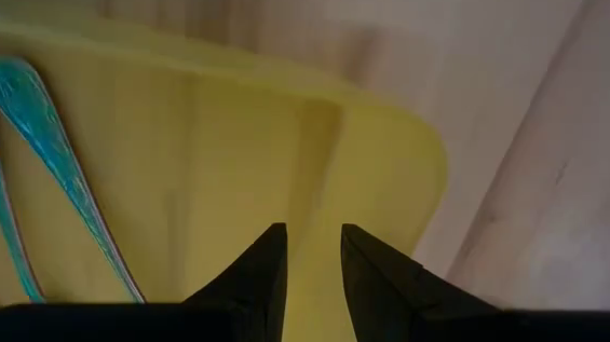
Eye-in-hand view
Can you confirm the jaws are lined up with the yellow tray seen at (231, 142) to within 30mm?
no
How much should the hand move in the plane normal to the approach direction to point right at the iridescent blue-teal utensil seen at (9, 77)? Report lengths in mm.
left by 110mm and up by 49mm
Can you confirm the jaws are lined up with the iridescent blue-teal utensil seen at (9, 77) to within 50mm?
no
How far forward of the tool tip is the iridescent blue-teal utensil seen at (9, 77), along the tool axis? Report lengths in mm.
approx. 31mm
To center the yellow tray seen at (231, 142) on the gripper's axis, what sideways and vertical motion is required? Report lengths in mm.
left by 34mm and up by 22mm
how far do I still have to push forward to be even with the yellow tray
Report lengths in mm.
approx. 43mm
